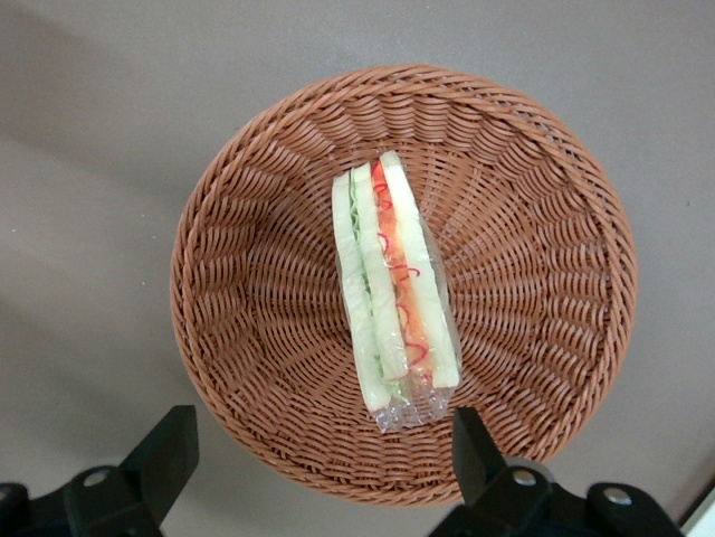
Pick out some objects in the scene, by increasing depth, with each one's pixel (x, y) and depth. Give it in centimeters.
wrapped sandwich: [406, 342]; 21.0 cm
brown wicker basket: [534, 241]; 30.1 cm

